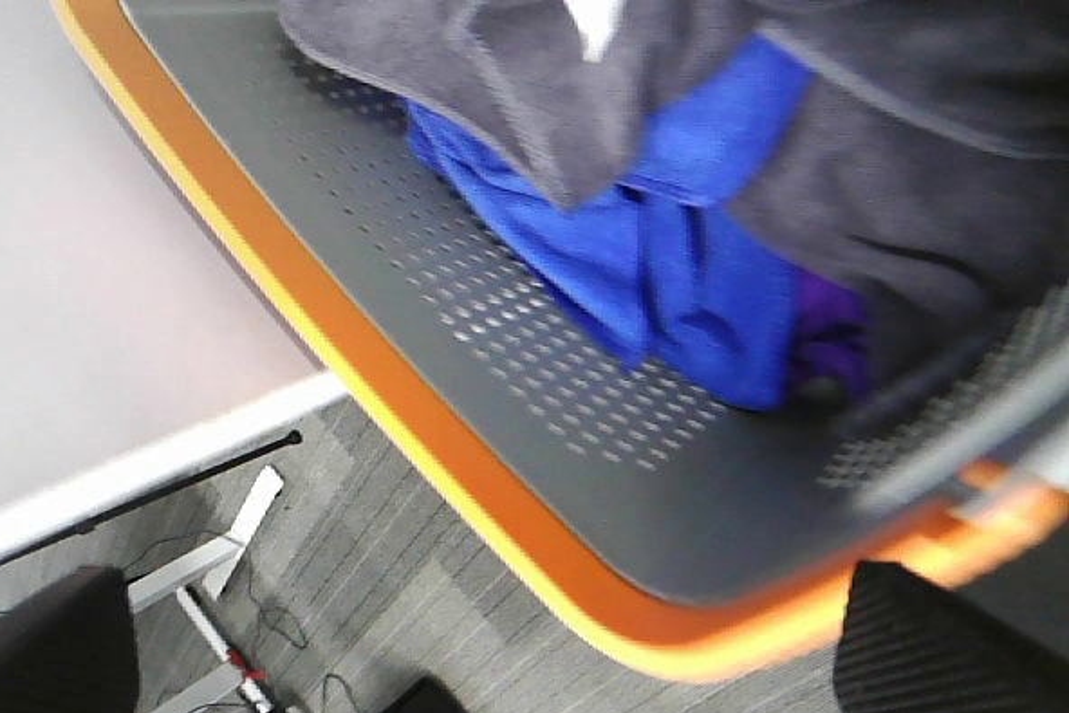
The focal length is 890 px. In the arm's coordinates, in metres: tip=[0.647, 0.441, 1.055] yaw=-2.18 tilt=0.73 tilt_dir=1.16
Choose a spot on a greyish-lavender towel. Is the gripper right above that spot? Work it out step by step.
Greyish-lavender towel: at (925, 165)
Where the gripper would land: (1006, 215)
Error right in the image ≈ -0.027 m
Error up in the image ≈ 0.013 m
Image right, in the arm's axes = (cos(yaw), sin(yaw)) = (cos(-2.18), sin(-2.18)) = (-0.572, -0.820)
Image up, in the arm's axes = (-sin(yaw), cos(yaw)) = (0.820, -0.572)
Move = error right × image right + error up × image up = -0.027 × (-0.572, -0.820) + 0.013 × (0.820, -0.572) = (0.026, 0.015) m
New position = tip + move = (0.647, 0.441) + (0.026, 0.015) = (0.673, 0.456) m
Distance to move = √(0.026² + 0.015²) = 0.030 m
Lined up (within 0.02 m)? 0.030 ≥ 0.02, so no
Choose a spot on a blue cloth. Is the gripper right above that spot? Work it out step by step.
Blue cloth: at (670, 255)
Where the gripper would land: (1006, 215)
Error right in the image ≈ -0.115 m
Error up in the image ≈ -0.040 m
Image right, in the arm's axes = (cos(yaw), sin(yaw)) = (cos(-2.18), sin(-2.18)) = (-0.572, -0.820)
Image up, in the arm's axes = (-sin(yaw), cos(yaw)) = (0.820, -0.572)
Move = error right × image right + error up × image up = -0.115 × (-0.572, -0.820) + (-0.040) × (0.820, -0.572) = (0.033, 0.117) m
New position = tip + move = (0.647, 0.441) + (0.033, 0.117) = (0.680, 0.558) m
Distance to move = √(0.033² + 0.117²) = 0.122 m
Lined up (within 0.02 m)? 0.122 ≥ 0.02, so no
